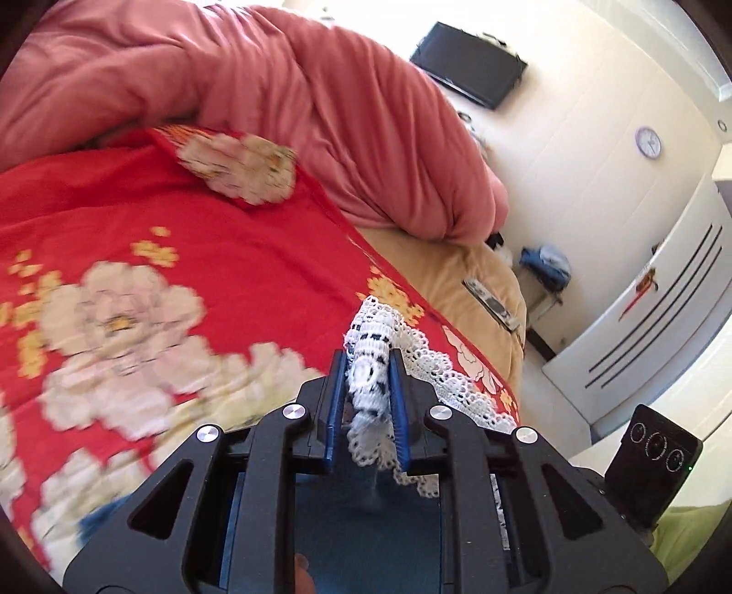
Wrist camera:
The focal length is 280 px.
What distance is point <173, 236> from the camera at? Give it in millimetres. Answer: 254 mm
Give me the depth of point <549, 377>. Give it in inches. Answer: 66.4 in
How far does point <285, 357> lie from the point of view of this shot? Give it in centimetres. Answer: 23.6 cm
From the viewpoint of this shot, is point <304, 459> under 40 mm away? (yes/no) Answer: No
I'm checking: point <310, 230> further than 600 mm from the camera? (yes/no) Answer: No
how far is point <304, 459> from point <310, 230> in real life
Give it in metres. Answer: 0.349 m
